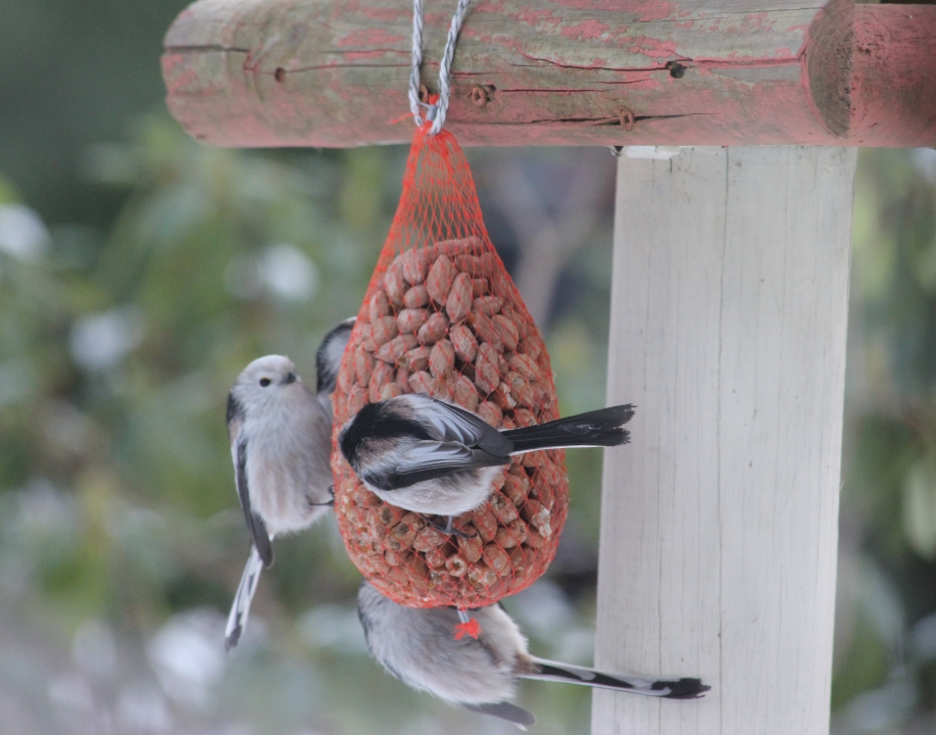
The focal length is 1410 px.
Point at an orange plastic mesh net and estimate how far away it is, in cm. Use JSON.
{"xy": [466, 366], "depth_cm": 50.6}
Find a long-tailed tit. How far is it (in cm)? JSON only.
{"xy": [480, 658], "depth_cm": 55.9}
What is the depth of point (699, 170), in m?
0.51
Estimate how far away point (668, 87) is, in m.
0.46
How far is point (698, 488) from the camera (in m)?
0.51
